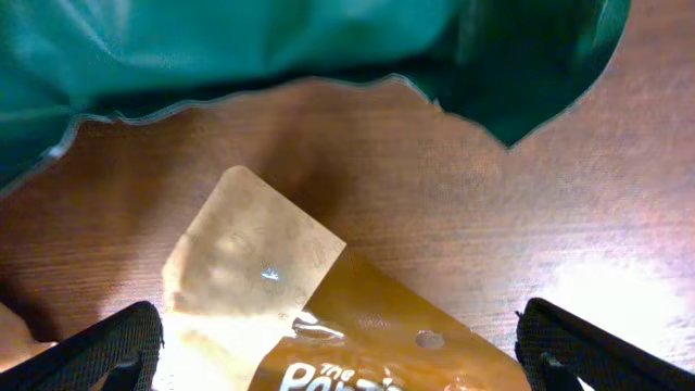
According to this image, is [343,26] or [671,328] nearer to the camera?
[343,26]

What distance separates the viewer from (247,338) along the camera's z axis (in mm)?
151

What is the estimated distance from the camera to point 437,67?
9.9 cm

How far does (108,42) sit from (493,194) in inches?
5.41

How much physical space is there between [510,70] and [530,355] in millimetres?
74

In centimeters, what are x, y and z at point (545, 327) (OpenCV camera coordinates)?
(4.7, 3.1, 8.3)

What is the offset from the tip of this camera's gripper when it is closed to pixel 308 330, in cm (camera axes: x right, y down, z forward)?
(-1.6, 2.4, 5.5)

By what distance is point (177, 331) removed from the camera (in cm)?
15.2

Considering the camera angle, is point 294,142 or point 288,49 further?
point 294,142

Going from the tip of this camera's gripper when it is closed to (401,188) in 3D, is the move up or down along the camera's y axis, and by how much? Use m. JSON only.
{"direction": "up", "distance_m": 0.037}

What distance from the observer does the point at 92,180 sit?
144 mm

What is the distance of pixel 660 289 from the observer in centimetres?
15.2

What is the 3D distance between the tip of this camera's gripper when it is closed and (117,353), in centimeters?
5.3

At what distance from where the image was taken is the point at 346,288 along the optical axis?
0.489 ft

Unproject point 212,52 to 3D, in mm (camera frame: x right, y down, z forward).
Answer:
(-34, -36, 88)

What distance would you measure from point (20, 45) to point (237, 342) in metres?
0.12

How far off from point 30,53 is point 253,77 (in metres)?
0.05

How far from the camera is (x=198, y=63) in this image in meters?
0.09

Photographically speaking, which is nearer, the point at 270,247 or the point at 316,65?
the point at 316,65

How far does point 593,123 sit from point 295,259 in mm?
133

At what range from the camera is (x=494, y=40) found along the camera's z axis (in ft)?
0.29

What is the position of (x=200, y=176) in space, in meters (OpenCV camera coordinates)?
(-0.061, -0.008, 0.144)

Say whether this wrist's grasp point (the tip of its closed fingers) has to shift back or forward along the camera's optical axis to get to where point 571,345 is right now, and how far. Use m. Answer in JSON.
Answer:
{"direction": "back", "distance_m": 0.021}

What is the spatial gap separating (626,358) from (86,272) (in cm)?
18.5

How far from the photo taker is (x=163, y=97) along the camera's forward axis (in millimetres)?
98
